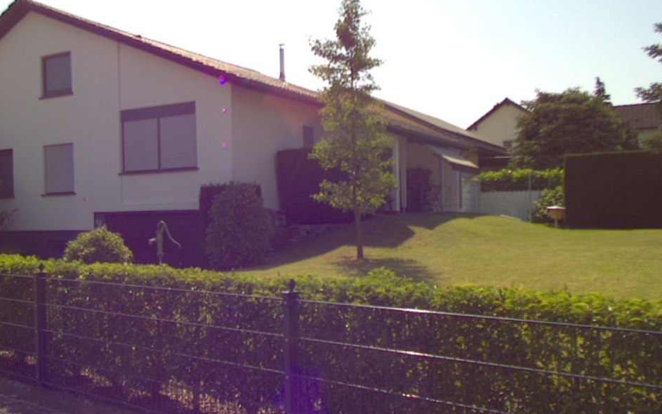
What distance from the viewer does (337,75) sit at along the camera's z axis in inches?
556

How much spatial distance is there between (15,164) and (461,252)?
42.8 ft

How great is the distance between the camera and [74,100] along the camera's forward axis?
18.8 m

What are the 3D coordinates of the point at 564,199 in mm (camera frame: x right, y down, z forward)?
(8579, -250, 28166)

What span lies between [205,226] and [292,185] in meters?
3.35

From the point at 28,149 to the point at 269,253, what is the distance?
960cm

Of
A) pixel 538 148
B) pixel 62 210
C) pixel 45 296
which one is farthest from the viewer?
pixel 538 148

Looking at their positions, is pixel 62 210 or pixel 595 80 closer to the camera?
pixel 62 210

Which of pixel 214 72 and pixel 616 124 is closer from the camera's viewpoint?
pixel 214 72

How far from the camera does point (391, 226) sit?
17.7 metres

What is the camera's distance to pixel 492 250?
15.4m

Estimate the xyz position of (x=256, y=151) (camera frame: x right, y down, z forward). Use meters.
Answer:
(-1.90, -1.38, 17.76)

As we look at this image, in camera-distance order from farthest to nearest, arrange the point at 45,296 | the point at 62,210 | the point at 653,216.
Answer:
the point at 653,216, the point at 62,210, the point at 45,296

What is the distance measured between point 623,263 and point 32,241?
15.3 meters

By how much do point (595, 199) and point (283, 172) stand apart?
44.0 ft

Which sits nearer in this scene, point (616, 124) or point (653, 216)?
point (653, 216)

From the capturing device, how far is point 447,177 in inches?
1079

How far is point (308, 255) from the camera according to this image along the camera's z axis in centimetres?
1520

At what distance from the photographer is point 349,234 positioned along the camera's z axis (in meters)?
17.1

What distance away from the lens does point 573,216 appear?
27.2 m

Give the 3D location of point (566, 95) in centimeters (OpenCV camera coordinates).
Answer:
(1084, -507, 3537)

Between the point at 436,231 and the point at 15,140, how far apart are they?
40.2ft

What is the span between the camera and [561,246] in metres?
16.8
